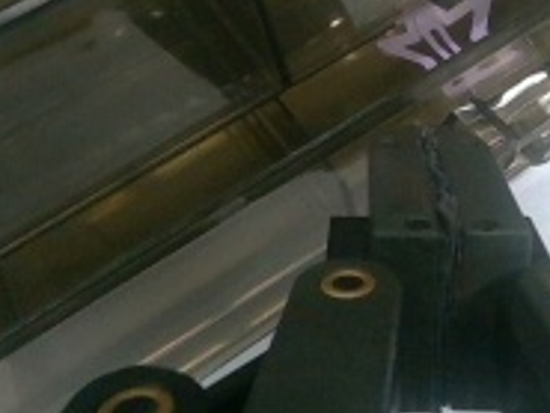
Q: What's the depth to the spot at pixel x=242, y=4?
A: Approximately 8.1 cm
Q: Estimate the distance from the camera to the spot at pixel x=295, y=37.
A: Approximately 9.0 cm
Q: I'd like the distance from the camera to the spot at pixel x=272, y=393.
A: Approximately 5.9 cm
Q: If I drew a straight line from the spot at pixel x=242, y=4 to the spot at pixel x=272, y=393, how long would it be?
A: Approximately 4.8 cm
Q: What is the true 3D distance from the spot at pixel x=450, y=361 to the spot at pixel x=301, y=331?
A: Approximately 2.4 cm
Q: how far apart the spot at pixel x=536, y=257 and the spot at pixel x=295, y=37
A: Approximately 4.4 cm
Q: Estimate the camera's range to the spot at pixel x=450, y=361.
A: Approximately 7.9 cm
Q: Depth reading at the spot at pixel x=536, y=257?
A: Approximately 7.7 cm
